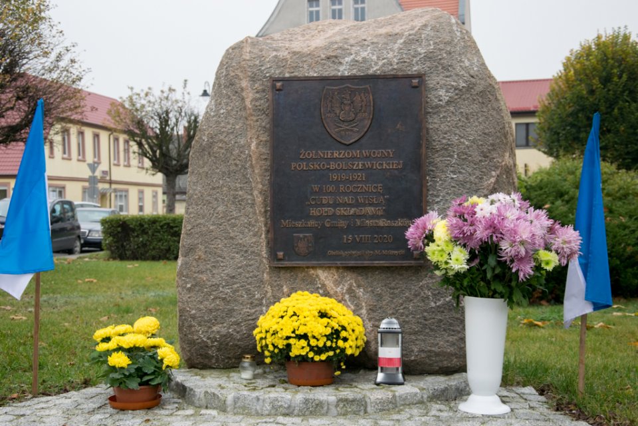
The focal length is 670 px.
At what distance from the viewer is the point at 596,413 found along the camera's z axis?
434 cm

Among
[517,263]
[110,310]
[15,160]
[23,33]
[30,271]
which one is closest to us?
[517,263]

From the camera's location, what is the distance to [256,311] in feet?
16.4

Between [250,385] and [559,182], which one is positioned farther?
[559,182]

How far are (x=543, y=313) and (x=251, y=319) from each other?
4.71 meters

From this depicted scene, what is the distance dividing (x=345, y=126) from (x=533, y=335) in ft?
11.4

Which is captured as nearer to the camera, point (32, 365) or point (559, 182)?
point (32, 365)

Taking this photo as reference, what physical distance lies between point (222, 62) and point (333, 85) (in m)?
0.90

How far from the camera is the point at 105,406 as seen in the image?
464 centimetres

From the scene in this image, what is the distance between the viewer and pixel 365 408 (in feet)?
14.2

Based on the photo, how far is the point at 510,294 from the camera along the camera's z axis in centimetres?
420

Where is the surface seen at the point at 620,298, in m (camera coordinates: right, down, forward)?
(4.26, 1.21, 9.52)

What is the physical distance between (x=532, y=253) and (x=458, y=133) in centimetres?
120

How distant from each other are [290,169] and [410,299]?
131 centimetres

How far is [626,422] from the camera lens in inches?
165

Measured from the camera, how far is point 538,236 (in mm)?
4070

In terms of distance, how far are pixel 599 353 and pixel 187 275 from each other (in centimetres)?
387

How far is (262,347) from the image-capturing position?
187 inches

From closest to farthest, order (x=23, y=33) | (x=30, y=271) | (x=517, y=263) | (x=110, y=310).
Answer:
(x=517, y=263) → (x=30, y=271) → (x=110, y=310) → (x=23, y=33)

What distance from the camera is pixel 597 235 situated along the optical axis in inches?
182

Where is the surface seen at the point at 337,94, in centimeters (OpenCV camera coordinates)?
(14, -89, 505)

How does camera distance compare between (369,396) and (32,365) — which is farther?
(32,365)

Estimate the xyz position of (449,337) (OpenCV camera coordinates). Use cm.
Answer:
(95, 90, 491)
